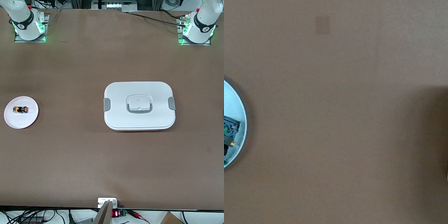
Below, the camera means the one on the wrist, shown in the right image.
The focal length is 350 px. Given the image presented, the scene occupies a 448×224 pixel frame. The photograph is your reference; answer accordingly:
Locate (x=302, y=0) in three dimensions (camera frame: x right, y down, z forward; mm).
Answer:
(-56, -186, 565)

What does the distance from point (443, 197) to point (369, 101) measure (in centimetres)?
22.0

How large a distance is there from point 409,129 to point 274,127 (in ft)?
0.763

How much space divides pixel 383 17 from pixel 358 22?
43 millimetres

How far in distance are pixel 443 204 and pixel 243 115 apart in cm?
38.7

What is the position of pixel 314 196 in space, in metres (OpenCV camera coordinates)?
(-0.039, 0.150, 0.612)

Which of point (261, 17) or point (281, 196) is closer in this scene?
point (261, 17)

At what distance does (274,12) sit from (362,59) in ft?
0.546

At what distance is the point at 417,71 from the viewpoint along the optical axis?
59.4 centimetres

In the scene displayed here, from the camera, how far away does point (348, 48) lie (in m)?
0.581

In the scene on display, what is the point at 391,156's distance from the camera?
611mm

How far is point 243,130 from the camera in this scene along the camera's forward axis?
0.574m

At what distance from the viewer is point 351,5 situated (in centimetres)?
57.2

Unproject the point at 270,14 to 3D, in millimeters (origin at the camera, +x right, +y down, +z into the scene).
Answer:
(-109, -162, 565)

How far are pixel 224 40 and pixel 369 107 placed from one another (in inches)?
10.63

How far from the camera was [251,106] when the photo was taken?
58.3 centimetres

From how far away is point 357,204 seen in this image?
619mm

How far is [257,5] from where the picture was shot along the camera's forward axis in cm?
56.1

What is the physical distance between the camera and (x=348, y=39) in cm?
57.9

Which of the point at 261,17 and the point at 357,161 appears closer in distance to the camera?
the point at 261,17
